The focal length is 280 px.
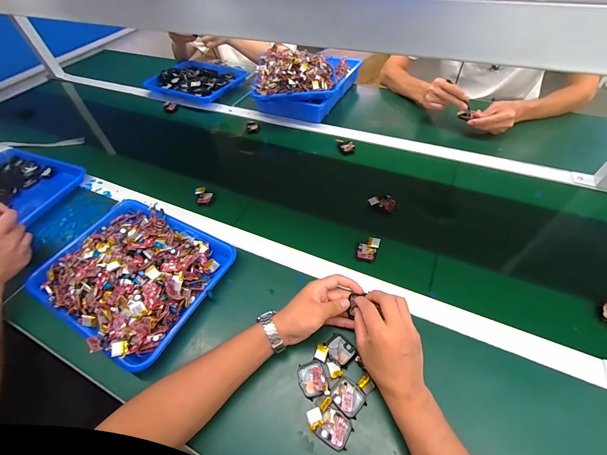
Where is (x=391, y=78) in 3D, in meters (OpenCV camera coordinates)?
(0.283, -0.479, 0.899)

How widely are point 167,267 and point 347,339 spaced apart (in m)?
0.33

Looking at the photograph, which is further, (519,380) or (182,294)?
(182,294)

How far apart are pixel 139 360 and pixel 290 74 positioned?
29.80 inches

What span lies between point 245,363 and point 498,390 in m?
0.34

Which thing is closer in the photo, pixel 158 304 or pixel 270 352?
pixel 270 352

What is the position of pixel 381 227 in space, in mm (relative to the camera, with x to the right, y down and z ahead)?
(296, -1, 1060)

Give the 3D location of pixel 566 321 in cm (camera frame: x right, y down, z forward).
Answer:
(41.4, 14.8, 44.1)

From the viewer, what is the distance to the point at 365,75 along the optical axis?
87.20 inches

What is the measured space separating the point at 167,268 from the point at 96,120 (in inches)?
45.49

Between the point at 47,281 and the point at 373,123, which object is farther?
the point at 373,123

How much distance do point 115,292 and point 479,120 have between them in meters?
0.87

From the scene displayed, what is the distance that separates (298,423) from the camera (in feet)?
1.24

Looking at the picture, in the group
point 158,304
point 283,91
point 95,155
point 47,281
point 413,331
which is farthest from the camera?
point 95,155

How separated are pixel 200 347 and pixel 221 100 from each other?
2.567 feet

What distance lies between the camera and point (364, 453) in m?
0.35

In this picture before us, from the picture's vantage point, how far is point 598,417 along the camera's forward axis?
356 millimetres

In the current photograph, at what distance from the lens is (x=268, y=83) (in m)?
0.79

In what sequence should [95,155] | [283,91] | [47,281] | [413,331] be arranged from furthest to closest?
1. [95,155]
2. [283,91]
3. [47,281]
4. [413,331]

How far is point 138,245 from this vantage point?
19.98 inches

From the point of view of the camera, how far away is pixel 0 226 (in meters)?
0.48

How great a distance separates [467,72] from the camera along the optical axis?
0.88 metres

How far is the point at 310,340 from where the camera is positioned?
43.3 cm
